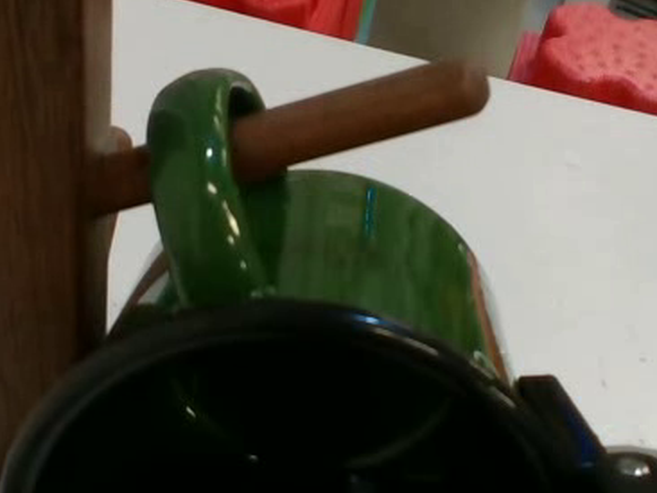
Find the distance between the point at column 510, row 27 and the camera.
It's about 189.8 centimeters away.
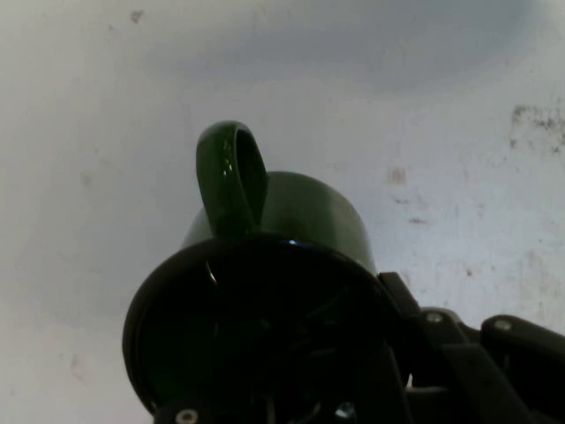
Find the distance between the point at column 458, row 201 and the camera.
It's about 27.3 centimeters away.
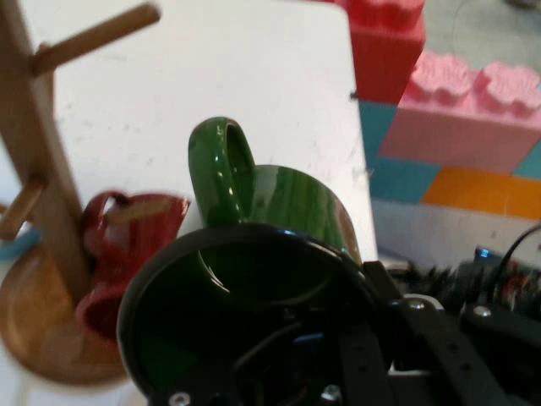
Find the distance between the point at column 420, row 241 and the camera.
It's about 124.9 centimeters away.
